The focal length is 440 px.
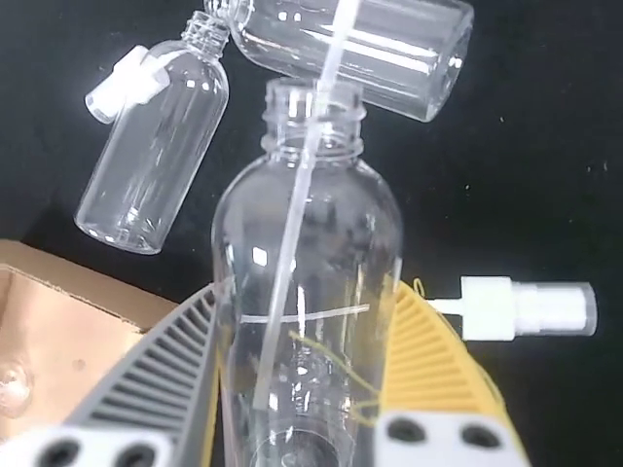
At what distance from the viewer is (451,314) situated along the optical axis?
0.177 metres

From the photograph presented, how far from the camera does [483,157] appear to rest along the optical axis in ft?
0.629

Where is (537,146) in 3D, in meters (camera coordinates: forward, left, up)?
(0.183, -0.098, 0.034)

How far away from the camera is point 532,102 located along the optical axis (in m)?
0.187

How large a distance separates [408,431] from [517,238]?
0.113 m

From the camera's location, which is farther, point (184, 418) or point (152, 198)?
point (152, 198)

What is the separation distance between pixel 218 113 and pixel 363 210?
0.401ft

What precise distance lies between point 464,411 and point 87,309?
0.239 metres

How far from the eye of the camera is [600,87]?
0.177 m

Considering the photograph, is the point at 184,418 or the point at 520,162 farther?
the point at 520,162

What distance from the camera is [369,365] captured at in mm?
128

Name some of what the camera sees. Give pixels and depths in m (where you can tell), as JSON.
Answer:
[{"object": "thin dip tube", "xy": [292, 224], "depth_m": 0.117}, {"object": "clear bottle", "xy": [307, 253]}]

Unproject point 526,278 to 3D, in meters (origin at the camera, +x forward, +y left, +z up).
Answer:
(0.178, -0.090, -0.020)

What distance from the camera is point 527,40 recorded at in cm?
19.2

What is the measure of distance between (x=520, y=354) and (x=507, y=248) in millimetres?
42

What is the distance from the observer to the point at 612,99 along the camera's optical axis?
0.174m

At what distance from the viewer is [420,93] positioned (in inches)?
6.70

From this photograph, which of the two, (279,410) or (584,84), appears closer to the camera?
(279,410)
